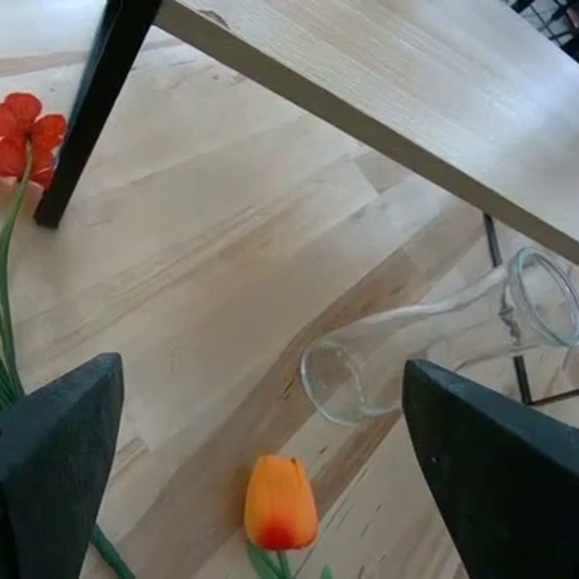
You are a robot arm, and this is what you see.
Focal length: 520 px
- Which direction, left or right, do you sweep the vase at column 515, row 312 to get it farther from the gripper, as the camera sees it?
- Right
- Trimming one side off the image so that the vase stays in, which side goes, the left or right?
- Left
